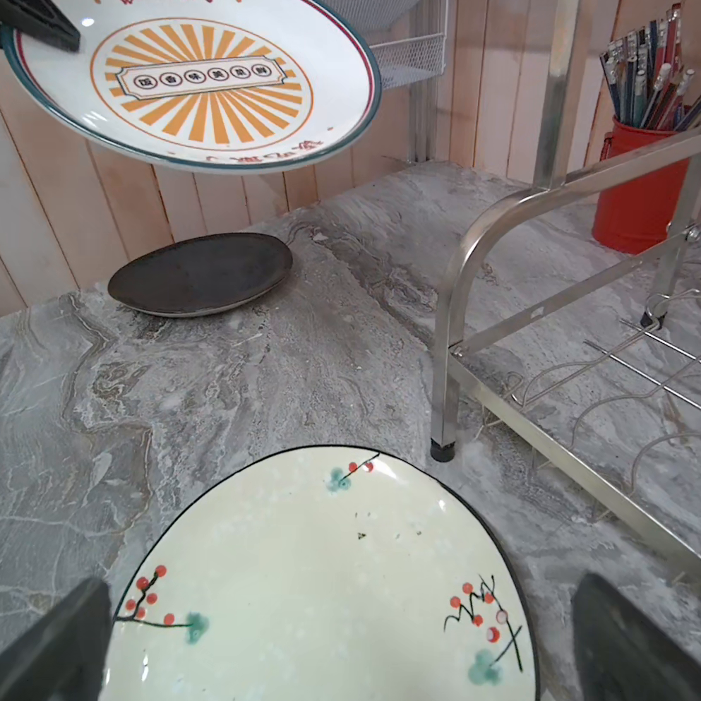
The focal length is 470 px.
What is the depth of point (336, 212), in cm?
66.1
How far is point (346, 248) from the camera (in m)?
0.57
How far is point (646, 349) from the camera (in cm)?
37.9
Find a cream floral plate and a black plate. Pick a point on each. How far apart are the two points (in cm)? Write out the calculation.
Cream floral plate: pixel (322, 630), depth ~ 23.2 cm
Black plate: pixel (200, 277), depth ~ 52.7 cm
Offset across the image ~ 24.3 cm
Depth offset = 52.7 - 23.2 = 29.5 cm
Total distance = sqrt(offset across the image**2 + depth offset**2) = sqrt(24.3**2 + 29.5**2) = 38.2 cm
